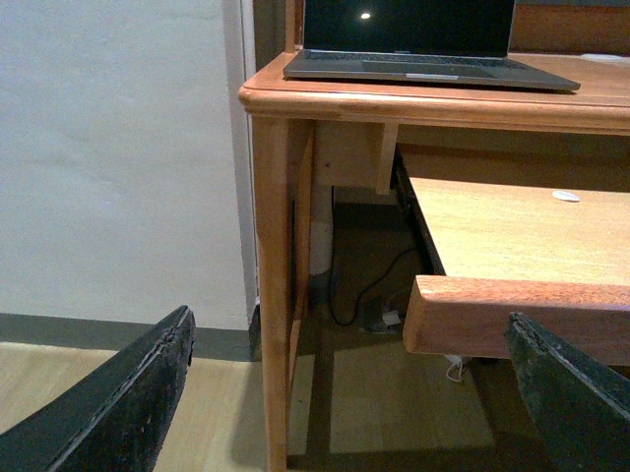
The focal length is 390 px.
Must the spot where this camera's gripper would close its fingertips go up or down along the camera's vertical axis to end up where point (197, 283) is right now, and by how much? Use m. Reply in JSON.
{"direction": "down", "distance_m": 0.071}

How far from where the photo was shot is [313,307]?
1.135 meters

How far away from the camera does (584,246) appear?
0.295m

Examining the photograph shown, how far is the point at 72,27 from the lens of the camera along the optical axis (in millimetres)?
602

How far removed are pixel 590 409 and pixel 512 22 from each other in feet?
1.991

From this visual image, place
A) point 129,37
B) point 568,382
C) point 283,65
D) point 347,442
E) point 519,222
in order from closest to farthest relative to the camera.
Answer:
point 568,382 → point 519,222 → point 283,65 → point 129,37 → point 347,442

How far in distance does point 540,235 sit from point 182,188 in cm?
61.6

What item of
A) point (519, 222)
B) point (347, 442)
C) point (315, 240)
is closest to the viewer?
point (519, 222)

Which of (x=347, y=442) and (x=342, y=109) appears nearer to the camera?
(x=342, y=109)

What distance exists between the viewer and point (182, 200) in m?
0.754

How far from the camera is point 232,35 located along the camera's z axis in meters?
0.628

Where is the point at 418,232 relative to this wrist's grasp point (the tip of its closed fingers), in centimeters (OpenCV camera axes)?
(7.6, -2.9, 21.8)

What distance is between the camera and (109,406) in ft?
0.217

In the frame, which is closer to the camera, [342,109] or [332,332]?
[342,109]

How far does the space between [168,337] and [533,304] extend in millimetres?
195

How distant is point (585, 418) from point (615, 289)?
18.5cm

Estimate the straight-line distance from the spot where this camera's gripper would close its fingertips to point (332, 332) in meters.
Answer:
0.979

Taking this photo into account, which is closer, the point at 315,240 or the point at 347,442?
the point at 347,442

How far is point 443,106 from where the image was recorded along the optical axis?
350 mm

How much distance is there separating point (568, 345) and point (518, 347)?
0.013m

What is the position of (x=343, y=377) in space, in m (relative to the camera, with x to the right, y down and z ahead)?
(0.069, 0.326, 0.943)

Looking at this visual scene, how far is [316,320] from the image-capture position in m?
1.091

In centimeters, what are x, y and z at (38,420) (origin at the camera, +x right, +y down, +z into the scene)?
(-4.4, 2.9, 6.2)

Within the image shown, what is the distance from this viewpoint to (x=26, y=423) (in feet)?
0.203

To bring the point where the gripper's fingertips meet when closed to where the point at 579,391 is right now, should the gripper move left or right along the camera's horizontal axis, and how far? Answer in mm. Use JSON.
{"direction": "right", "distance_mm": 43}

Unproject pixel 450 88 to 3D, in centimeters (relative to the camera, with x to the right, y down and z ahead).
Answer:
(13.4, -15.2, 38.5)

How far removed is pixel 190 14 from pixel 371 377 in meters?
0.829
